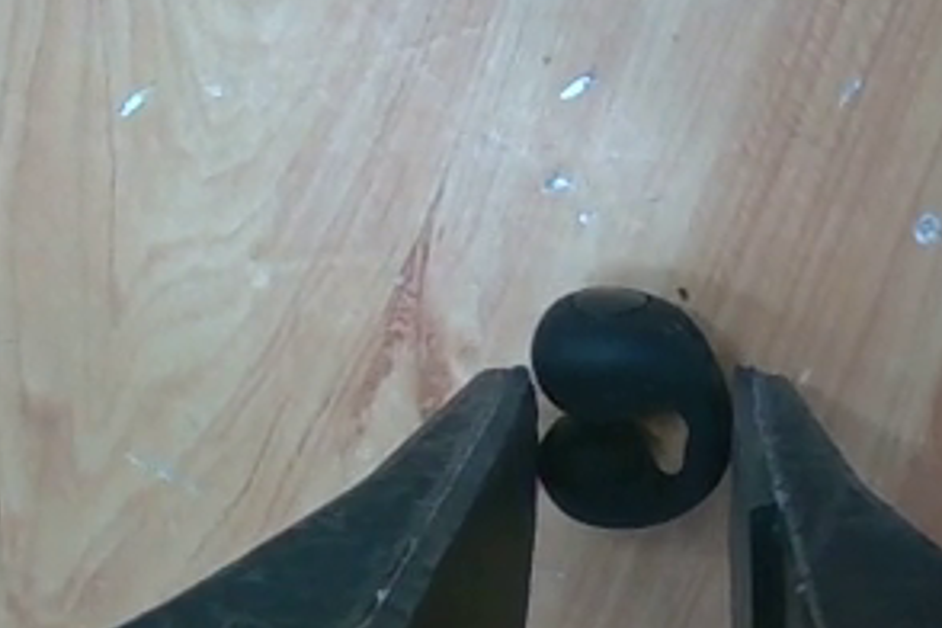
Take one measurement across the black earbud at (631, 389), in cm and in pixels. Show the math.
Actual size: about 2.6 cm
Edges: (631, 289), (631, 527)
Size in the image = 527 - 289 = 238 px
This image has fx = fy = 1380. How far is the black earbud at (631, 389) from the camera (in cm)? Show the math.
Distance from the camera = focal length * actual size / size in the image = 1380 * 2.6 / 238 = 15.1 cm
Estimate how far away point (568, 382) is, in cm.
14.9
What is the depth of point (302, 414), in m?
0.165
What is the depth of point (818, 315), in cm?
14.8
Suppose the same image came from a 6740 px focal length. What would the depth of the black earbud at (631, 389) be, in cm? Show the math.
Distance from the camera = focal length * actual size / size in the image = 6740 * 2.6 / 238 = 73.6 cm
